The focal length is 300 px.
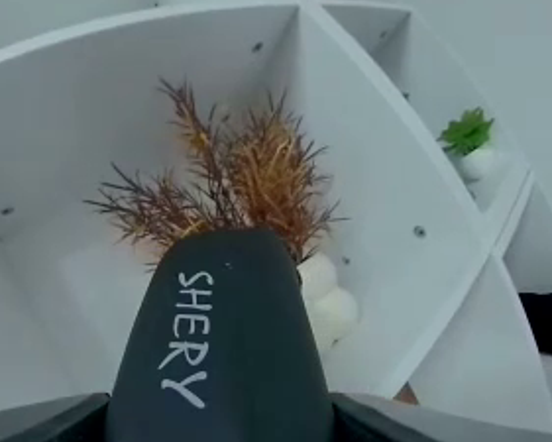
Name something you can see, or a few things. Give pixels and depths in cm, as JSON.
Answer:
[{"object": "black SHERY slipper", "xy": [219, 399], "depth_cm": 7.0}]

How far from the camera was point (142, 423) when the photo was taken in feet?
0.212

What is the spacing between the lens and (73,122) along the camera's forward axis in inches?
8.82

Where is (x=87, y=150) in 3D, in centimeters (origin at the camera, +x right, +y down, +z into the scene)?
(-19.2, -7.9, 26.7)

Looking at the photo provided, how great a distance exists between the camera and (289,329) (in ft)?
0.328

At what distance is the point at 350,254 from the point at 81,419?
379 mm

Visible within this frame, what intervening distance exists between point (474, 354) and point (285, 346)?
14.53 inches

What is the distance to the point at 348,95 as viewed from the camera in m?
0.310

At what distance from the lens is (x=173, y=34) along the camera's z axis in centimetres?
22.2

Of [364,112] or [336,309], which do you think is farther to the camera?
[364,112]

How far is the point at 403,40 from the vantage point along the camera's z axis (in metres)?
0.486

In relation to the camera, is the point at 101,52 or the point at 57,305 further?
the point at 57,305

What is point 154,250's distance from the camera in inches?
13.95

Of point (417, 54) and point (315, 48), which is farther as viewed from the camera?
point (417, 54)

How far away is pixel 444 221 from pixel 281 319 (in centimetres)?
25.7

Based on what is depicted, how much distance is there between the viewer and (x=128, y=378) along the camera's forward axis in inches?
3.03

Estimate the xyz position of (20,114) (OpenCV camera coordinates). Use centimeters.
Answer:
(-19.3, -9.0, 17.4)

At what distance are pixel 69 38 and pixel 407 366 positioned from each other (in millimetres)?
317
